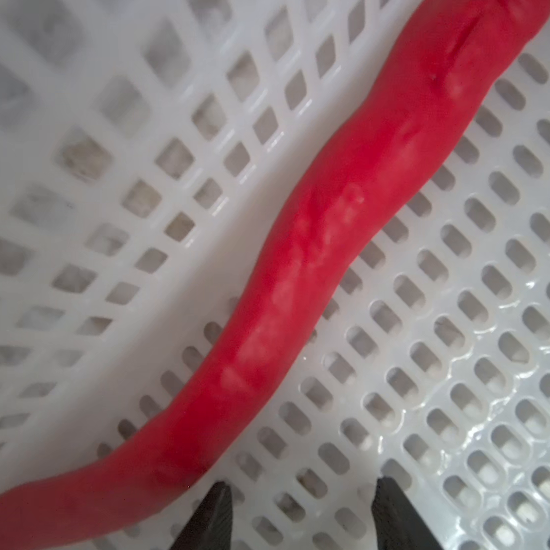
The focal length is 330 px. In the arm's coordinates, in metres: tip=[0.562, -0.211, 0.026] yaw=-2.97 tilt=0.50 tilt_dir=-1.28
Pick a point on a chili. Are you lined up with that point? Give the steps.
Chili: pixel (322, 244)
Where the gripper would land: (300, 497)
Gap right in the picture ≈ 0.006 m
Gap up in the picture ≈ 0.064 m
Picture right, in the arm's axes = (cos(yaw), sin(yaw)) = (cos(-2.97), sin(-2.97)) = (-0.985, -0.171)
Picture up, in the arm's axes = (-sin(yaw), cos(yaw)) = (0.171, -0.985)
Move = gap right * picture right + gap up * picture up = 0.006 * (-0.985, -0.171) + 0.064 * (0.171, -0.985) = (0.005, -0.064) m
Target = tip + move = (0.562, -0.211) + (0.005, -0.064) = (0.567, -0.275) m
Length of the move = sqrt(0.005^2 + (-0.064)^2) = 0.064 m
Lined up (within 0.02 m)? 0.064 >= 0.02, so no
